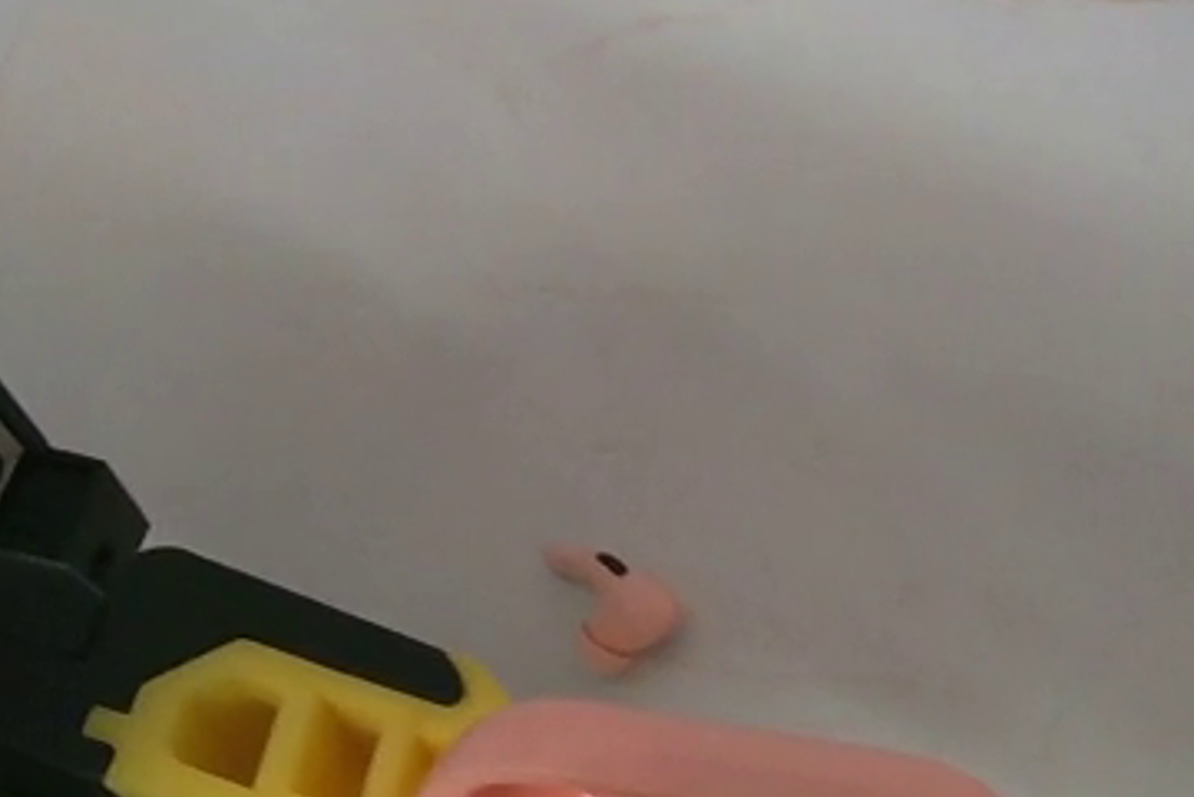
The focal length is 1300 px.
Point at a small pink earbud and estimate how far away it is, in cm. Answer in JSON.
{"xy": [616, 606], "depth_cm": 25.0}
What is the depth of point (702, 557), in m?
0.262
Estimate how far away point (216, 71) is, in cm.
35.9
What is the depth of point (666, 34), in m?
0.309
